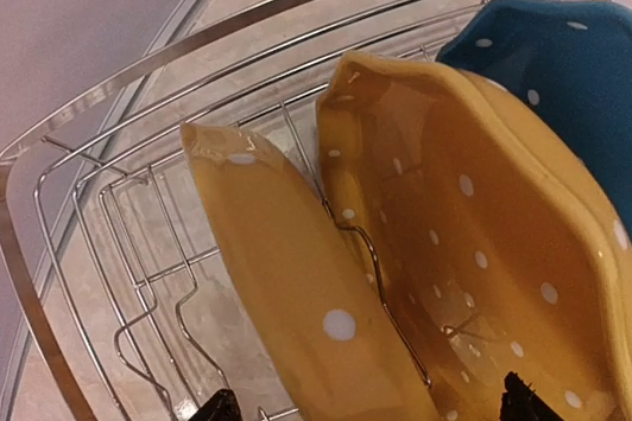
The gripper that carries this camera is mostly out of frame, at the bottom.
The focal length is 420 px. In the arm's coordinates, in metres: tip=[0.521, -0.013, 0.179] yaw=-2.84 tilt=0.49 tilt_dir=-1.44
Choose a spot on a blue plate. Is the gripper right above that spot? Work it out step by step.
Blue plate: pixel (626, 141)
Spot straight below the gripper: (345, 288)
Error right in the image ~ 0.087 m
Error up in the image ~ 0.068 m
Image right, in the arm's axes = (cos(yaw), sin(yaw)) = (cos(-2.84), sin(-2.84)) = (-0.955, -0.297)
Image up, in the arm's axes = (-sin(yaw), cos(yaw)) = (0.297, -0.955)
Move = error right * image right + error up * image up = 0.087 * (-0.955, -0.297) + 0.068 * (0.297, -0.955) = (-0.063, -0.091) m
Goal = tip + move = (0.521, -0.013) + (-0.063, -0.091) = (0.458, -0.104) m
Distance to move = sqrt((-0.063)**2 + (-0.091)**2) = 0.111 m
Lined up (within 0.02 m)? 0.111 >= 0.02, so no
